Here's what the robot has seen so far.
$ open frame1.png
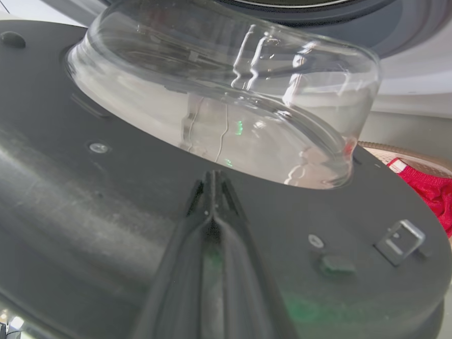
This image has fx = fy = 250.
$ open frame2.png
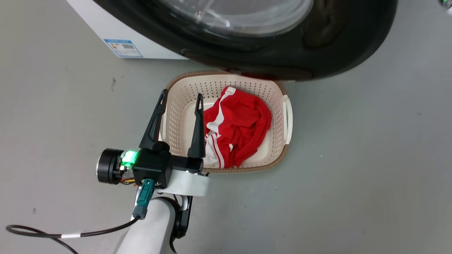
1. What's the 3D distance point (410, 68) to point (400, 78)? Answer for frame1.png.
The distance is about 1.3 inches.
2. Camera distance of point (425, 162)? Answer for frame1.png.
Maybe 16.4 inches.
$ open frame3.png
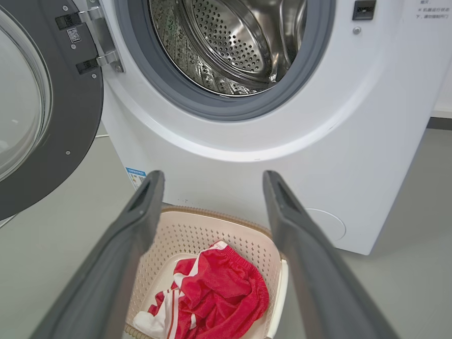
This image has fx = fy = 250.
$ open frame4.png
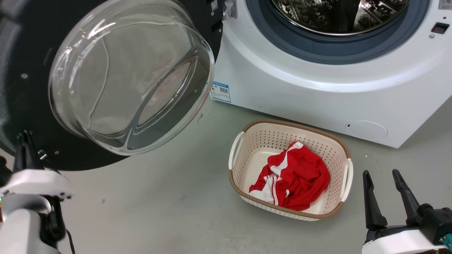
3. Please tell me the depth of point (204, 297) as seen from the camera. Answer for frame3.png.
17.7 inches, roughly.
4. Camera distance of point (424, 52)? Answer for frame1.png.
Close to 9.9 inches.
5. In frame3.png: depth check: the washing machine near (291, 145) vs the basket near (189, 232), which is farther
Looks like the basket.
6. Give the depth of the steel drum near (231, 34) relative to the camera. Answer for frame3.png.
28.4 inches.
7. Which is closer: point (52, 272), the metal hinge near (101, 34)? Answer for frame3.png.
The nearer one is the metal hinge near (101, 34).
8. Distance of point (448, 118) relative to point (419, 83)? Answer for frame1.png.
About 9.1 inches apart.
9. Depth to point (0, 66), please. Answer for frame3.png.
Around 13.2 inches.
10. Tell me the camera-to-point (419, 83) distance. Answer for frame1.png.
Its depth is about 12.5 inches.
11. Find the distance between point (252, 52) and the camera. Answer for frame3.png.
Its depth is about 29.2 inches.
